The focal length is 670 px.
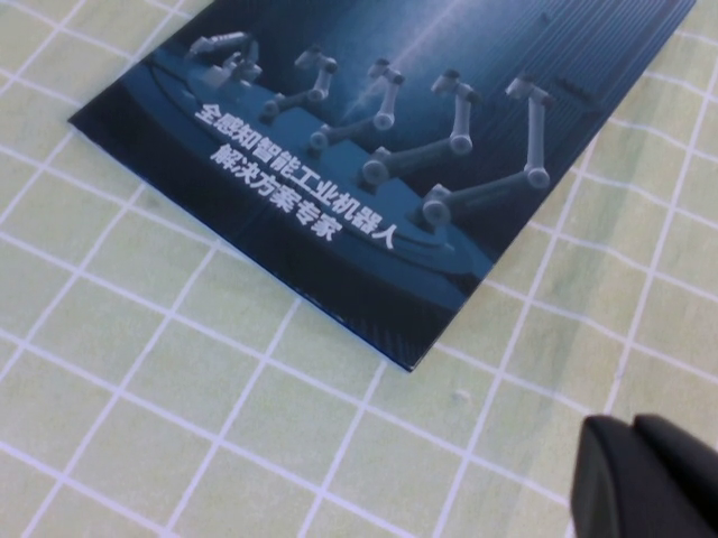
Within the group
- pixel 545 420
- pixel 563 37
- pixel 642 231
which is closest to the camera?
pixel 545 420

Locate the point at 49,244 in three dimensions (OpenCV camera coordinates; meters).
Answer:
(-0.140, -0.020, 0.313)

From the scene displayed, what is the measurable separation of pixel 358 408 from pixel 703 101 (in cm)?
25.7

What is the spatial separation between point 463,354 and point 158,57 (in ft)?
0.733

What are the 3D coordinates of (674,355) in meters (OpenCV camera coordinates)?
(0.145, 0.031, 0.307)

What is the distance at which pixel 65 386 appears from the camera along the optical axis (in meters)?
0.286

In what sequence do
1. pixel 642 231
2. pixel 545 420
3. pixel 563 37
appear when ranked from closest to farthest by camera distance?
pixel 545 420 → pixel 642 231 → pixel 563 37

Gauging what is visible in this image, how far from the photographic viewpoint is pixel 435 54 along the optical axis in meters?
0.373

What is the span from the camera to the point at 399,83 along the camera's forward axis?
0.362 m

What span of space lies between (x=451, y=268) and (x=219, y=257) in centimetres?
10.9

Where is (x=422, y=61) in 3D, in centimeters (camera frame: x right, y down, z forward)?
(3.8, -12.4, 37.0)

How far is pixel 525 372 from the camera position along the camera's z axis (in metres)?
0.299

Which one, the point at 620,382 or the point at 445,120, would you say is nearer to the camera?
the point at 620,382

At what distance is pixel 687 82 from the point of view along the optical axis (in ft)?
1.232

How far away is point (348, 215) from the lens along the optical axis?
1.071 ft

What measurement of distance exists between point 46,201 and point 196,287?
0.086m

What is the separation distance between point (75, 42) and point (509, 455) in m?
0.305

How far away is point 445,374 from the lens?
0.297m

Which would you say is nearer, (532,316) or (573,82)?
(532,316)

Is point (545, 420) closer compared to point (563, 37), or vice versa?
point (545, 420)

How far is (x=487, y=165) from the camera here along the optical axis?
0.344 meters

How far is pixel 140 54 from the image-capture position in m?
0.362

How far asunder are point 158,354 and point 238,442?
0.053 meters
